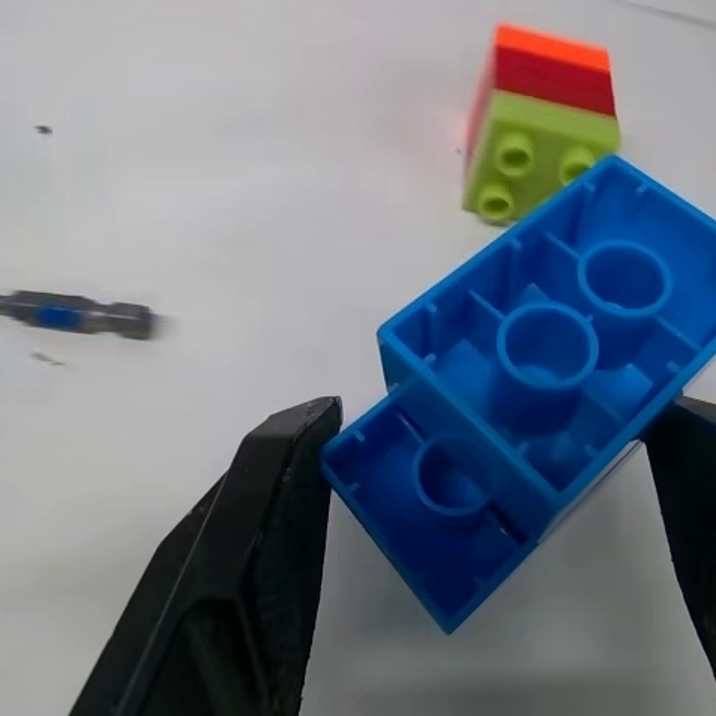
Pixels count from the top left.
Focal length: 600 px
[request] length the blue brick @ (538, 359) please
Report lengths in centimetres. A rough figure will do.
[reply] 7
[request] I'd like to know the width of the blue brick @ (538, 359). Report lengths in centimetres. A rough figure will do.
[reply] 3
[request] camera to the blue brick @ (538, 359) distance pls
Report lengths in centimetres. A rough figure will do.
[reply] 9
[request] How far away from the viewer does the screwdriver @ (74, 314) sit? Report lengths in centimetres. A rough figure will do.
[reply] 13
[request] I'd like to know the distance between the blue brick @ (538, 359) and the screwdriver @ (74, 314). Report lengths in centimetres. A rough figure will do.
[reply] 10
